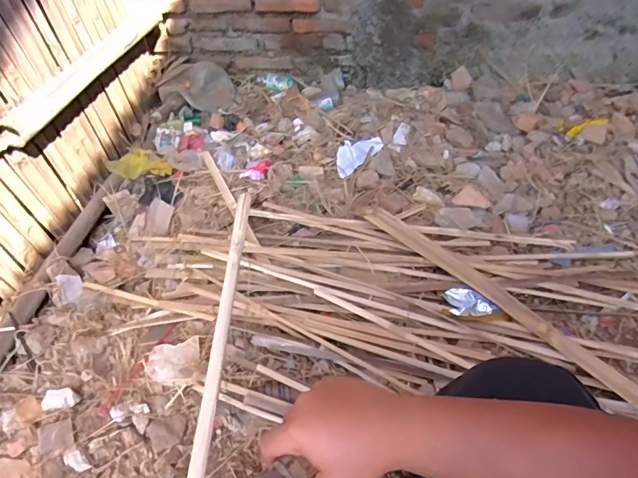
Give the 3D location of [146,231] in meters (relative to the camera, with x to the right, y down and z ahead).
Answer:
(-0.457, -0.021, 1.135)

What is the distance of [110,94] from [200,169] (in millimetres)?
365

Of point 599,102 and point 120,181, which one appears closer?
point 120,181

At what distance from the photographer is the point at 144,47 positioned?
4.771 ft

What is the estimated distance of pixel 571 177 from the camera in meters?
1.135

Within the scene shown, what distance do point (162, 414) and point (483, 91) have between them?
132.9 cm

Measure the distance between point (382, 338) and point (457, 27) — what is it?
108.3 centimetres

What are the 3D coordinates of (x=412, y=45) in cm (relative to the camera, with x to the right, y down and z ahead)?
(31.6, -65.3, 144.1)

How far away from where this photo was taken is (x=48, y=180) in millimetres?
1064

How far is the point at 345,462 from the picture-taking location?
0.354 m

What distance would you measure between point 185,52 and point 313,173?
2.554ft

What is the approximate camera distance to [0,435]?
0.773 m

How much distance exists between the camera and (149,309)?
3.206 ft

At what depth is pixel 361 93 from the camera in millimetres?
1506

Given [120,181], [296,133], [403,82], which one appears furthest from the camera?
[403,82]

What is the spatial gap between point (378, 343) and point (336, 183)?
1.708 ft

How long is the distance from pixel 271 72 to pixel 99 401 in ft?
3.891

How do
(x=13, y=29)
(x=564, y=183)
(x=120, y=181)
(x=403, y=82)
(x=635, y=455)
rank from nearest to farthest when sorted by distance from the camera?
(x=635, y=455) < (x=13, y=29) < (x=564, y=183) < (x=120, y=181) < (x=403, y=82)

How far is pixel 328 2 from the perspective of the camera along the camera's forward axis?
1.353m

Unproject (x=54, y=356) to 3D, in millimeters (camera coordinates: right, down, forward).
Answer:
(-540, 240, 875)

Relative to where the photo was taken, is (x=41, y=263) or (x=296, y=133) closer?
(x=41, y=263)

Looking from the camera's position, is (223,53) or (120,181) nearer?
(120,181)

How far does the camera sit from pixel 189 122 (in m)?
1.438
